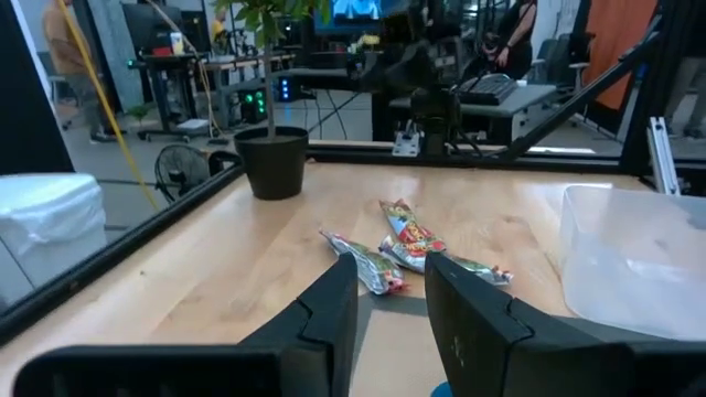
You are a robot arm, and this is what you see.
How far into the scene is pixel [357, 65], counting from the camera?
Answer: 22 inches
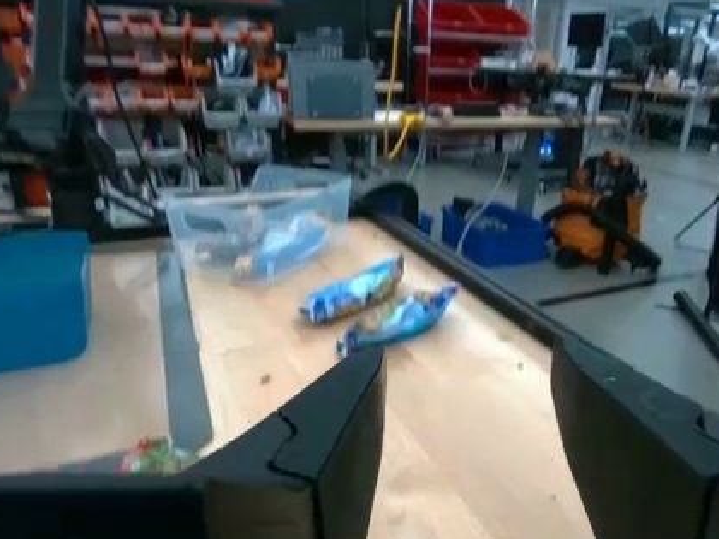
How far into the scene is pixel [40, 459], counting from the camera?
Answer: 14 inches
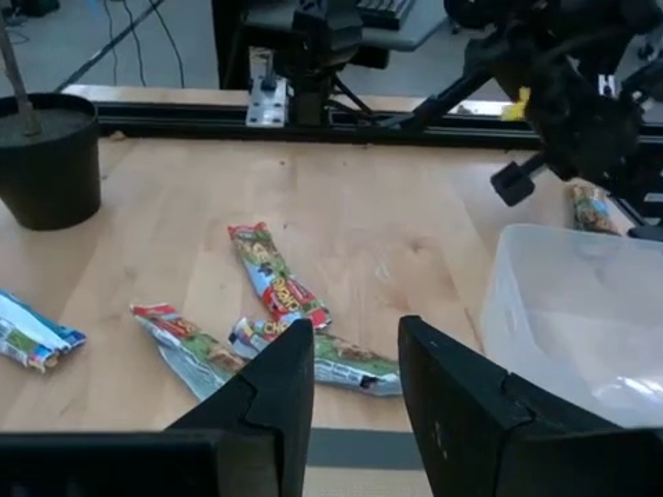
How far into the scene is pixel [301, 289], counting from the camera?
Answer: 14 inches
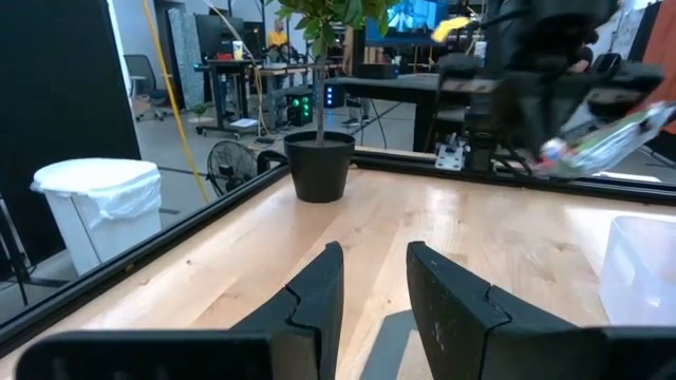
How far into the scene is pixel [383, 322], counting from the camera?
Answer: 12 inches
